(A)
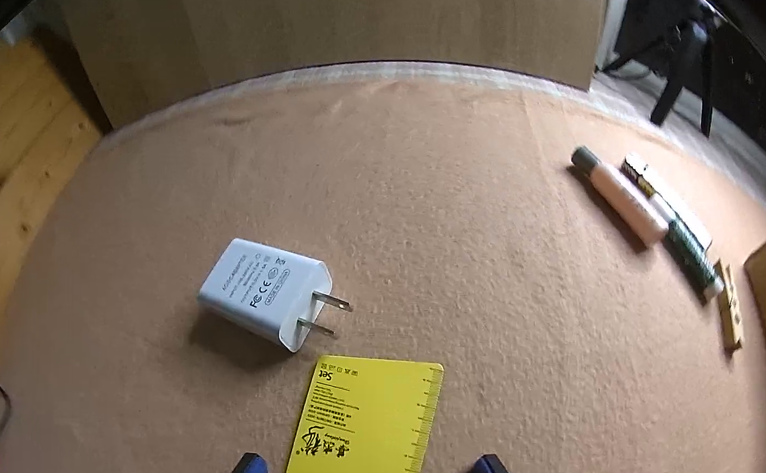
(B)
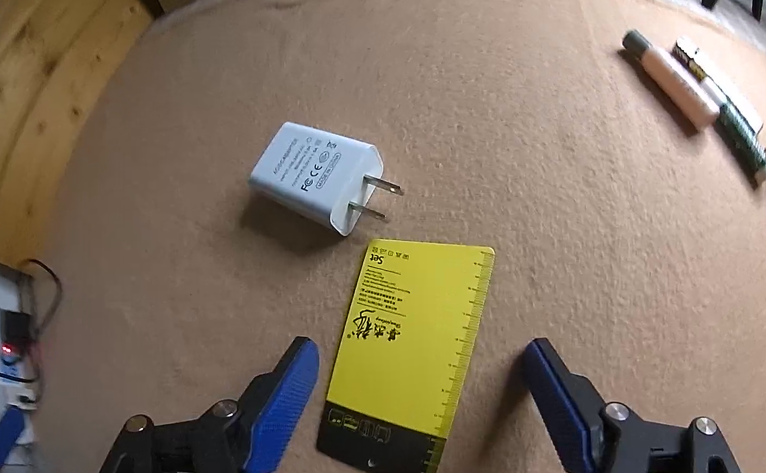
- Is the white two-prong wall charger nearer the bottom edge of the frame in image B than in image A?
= no
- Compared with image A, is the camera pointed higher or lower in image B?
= lower
